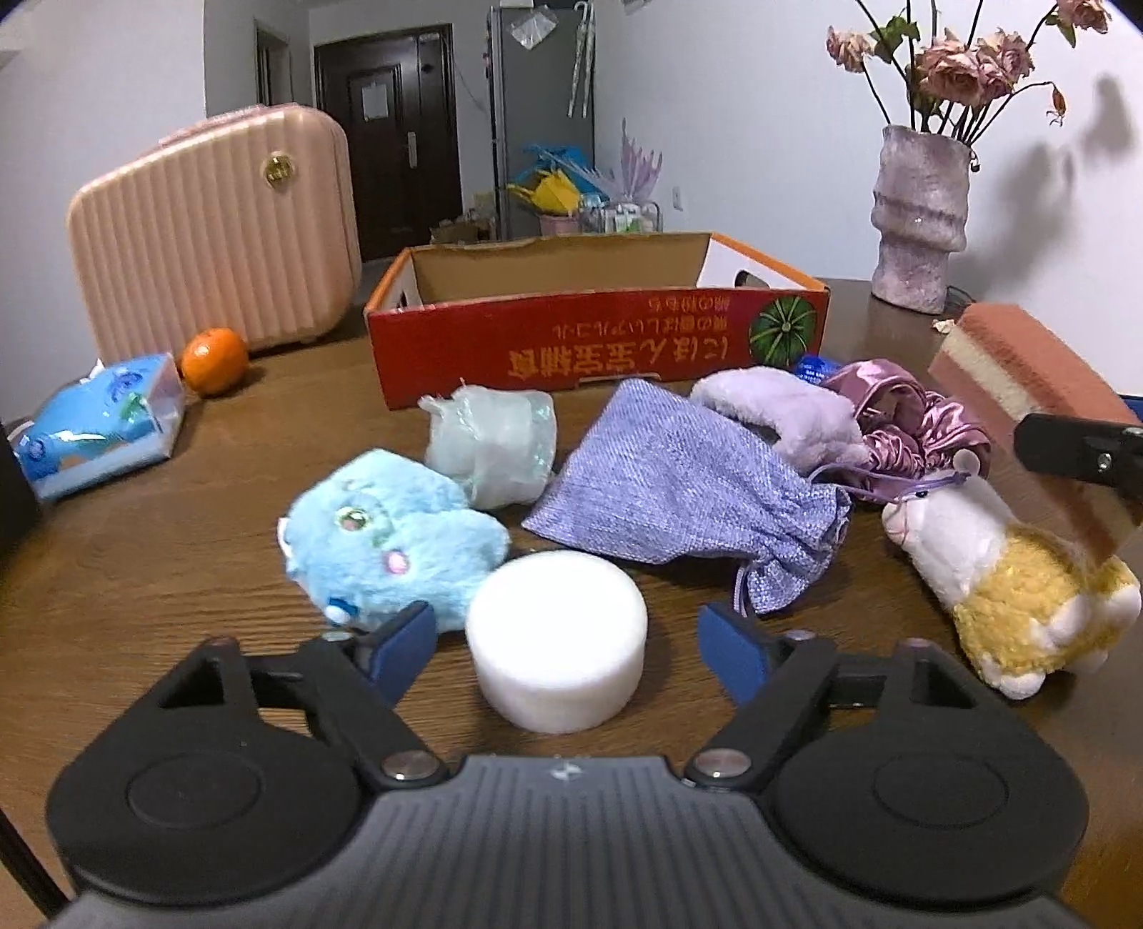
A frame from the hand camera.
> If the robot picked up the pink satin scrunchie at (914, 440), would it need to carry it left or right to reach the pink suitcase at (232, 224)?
left
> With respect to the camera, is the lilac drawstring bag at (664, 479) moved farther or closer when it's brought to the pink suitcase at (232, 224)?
farther
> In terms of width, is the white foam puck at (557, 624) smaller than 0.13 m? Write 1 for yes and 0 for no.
1
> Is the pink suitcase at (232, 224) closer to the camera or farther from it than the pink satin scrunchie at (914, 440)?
farther
